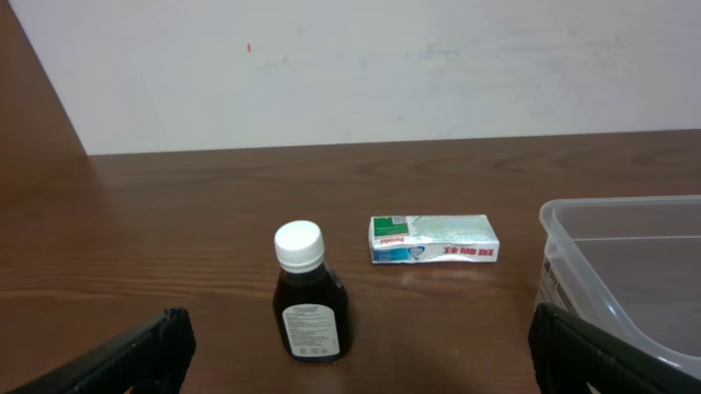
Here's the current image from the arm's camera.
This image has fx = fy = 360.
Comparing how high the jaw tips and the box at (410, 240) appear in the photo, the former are lower.
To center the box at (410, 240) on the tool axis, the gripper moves 5.4 cm right and 11.1 cm down.
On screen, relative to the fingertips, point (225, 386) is lower.
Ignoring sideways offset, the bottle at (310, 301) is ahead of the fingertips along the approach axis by 10.8 cm.
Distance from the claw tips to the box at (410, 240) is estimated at 24.6 cm.
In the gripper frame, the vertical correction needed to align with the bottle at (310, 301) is 9.1 cm down.
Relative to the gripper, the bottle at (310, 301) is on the left.
